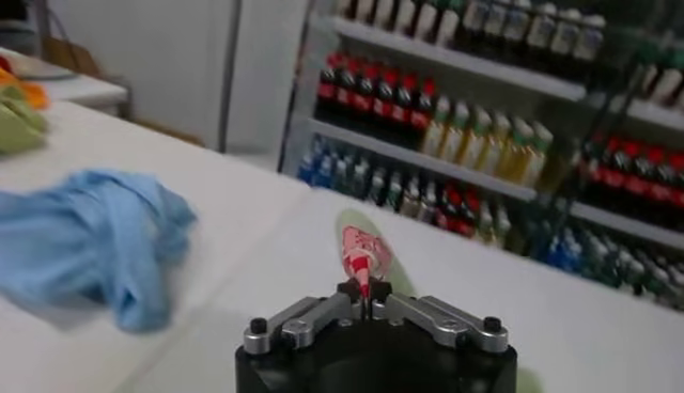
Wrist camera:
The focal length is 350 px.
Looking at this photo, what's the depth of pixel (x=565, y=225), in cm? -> 144.3 cm
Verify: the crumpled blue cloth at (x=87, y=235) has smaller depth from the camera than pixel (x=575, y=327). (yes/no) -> yes
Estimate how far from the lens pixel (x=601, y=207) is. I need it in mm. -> 1224 mm
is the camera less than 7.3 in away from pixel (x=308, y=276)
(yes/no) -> no
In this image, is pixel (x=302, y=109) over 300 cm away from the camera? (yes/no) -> no
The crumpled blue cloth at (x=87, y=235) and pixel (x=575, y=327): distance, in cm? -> 59.5 cm
